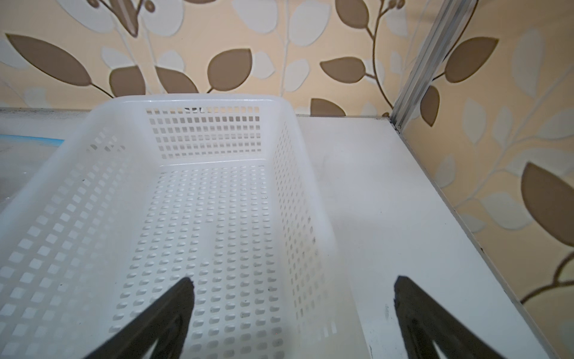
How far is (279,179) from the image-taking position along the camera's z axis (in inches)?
12.02

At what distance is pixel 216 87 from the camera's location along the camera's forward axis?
457 millimetres

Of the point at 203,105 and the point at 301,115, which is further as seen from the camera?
the point at 301,115

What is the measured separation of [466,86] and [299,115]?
1.126 feet

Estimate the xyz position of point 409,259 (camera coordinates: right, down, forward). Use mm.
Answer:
(160, 110, 279)

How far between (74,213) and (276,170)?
23.5cm

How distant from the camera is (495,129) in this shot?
334mm

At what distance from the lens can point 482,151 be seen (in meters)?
0.36

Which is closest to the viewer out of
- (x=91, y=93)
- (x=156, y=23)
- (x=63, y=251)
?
(x=63, y=251)

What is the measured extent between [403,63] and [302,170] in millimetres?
408

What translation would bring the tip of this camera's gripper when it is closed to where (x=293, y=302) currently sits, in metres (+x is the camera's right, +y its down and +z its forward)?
(0.000, 0.082, 0.128)

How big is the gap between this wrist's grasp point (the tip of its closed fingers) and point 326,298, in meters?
0.08

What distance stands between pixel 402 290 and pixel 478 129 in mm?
413

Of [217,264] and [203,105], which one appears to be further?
[203,105]

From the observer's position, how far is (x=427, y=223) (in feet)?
1.05

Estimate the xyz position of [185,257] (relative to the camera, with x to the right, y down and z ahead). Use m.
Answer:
(-0.136, 0.097, 0.250)

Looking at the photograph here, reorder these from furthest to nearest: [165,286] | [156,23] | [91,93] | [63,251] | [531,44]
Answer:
1. [91,93]
2. [156,23]
3. [531,44]
4. [165,286]
5. [63,251]

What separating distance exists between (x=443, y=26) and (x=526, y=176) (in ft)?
0.97

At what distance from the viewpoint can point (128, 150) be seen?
0.939 feet

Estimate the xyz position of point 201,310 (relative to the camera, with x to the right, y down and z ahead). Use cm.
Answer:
(-10.1, 13.8, 21.7)

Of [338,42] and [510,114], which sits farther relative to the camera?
[338,42]

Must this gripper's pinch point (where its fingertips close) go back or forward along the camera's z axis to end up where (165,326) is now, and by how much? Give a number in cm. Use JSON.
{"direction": "back", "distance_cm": 1.9}

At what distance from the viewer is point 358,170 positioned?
0.38m

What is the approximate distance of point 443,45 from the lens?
414 millimetres

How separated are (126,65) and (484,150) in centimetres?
70.0

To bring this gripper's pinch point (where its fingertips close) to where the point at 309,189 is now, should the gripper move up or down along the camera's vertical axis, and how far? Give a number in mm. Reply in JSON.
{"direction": "up", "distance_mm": 36}

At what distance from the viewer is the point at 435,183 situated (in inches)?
16.58
